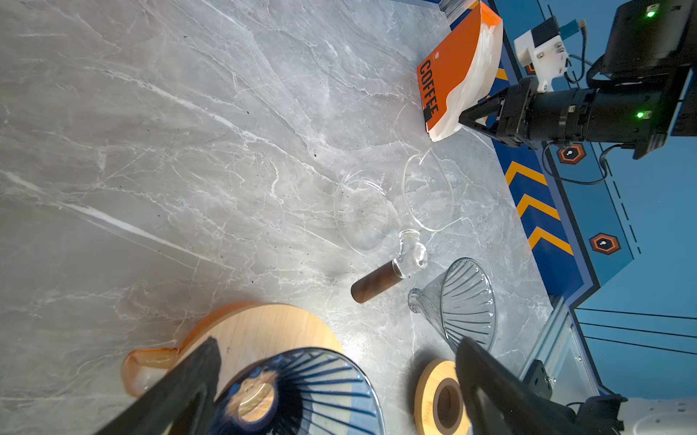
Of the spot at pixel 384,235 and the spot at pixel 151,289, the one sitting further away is the spot at pixel 384,235.
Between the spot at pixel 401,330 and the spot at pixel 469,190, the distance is 30.0cm.
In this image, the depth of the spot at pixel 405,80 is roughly 44.1cm.
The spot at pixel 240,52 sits 28.5cm from the camera.
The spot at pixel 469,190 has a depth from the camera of 48.4cm.
